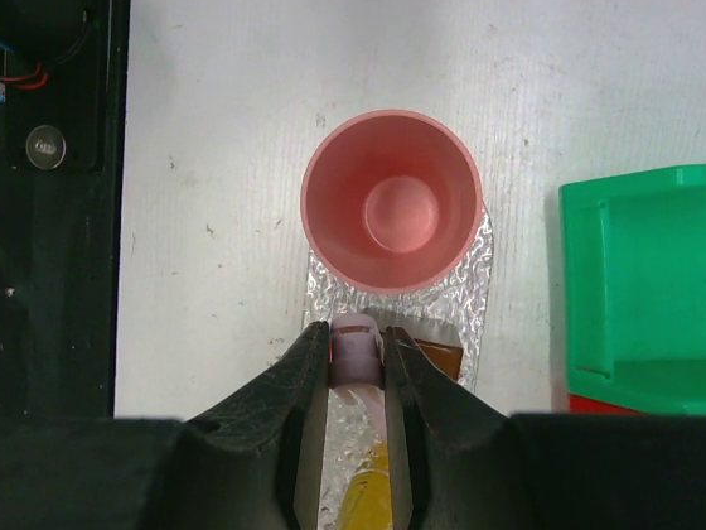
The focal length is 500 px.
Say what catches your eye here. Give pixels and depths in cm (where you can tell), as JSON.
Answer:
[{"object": "clear textured mat", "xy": [472, 276]}, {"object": "yellow-orange tube", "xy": [368, 519], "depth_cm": 23.0}, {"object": "brown handle block", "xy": [443, 351], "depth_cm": 23.8}, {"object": "whitish-pink toothbrush", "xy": [357, 360], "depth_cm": 13.5}]

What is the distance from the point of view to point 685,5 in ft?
0.952

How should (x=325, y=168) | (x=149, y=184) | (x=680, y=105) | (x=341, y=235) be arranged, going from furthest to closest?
(x=149, y=184)
(x=680, y=105)
(x=341, y=235)
(x=325, y=168)

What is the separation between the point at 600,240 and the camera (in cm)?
26.2

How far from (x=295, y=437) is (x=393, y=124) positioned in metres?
0.178

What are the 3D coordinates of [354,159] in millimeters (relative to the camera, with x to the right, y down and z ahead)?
(1, -53, 254)

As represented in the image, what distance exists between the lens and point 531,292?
0.311 m

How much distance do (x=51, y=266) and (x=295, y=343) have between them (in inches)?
12.27

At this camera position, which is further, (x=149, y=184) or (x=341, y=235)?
(x=149, y=184)

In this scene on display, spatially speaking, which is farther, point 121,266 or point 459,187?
point 121,266

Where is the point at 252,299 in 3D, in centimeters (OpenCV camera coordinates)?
(-6.8, 2.4, 33.9)

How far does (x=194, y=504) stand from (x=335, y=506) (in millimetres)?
329

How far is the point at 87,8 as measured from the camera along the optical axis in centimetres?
33.7

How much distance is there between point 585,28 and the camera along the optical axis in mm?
299

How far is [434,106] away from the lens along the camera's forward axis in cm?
31.5

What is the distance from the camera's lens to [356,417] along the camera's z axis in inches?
12.94

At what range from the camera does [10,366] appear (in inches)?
14.47

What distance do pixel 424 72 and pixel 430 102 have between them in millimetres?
20
